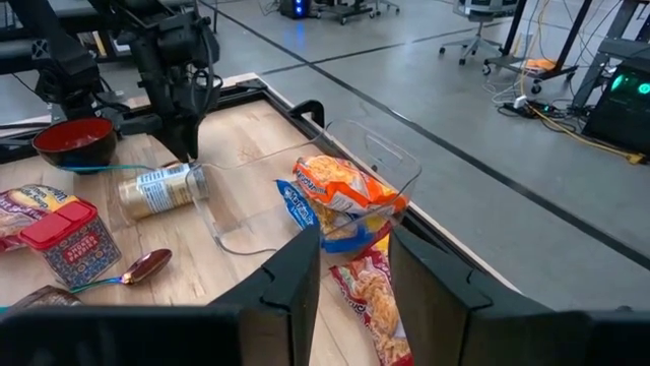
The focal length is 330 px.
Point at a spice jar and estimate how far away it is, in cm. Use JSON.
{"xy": [68, 237], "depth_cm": 35.8}
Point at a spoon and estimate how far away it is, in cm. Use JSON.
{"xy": [147, 265], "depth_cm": 39.0}
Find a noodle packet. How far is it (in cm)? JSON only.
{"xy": [362, 278], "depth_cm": 34.7}
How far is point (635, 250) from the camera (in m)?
1.522
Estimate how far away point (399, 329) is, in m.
0.313
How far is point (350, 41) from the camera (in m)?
4.022
